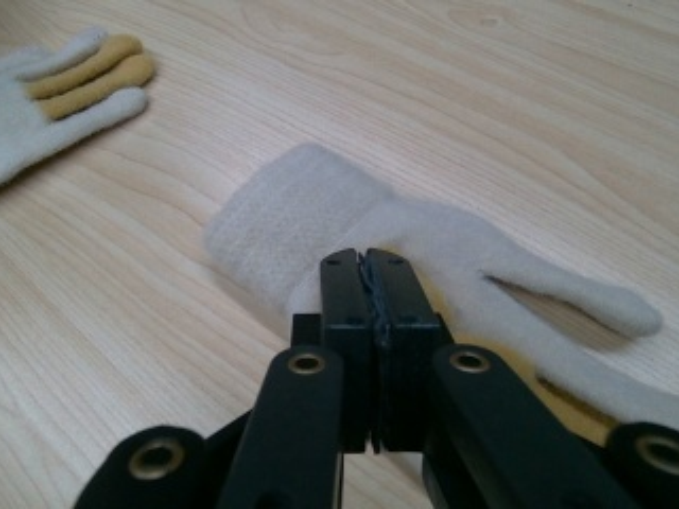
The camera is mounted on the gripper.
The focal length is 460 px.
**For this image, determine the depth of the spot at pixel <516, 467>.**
About 51 mm.

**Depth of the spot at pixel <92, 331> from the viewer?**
About 193 mm.

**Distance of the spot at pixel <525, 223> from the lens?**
About 205 mm.

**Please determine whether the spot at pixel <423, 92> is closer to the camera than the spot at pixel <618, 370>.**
No.

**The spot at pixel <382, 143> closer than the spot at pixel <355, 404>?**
No.

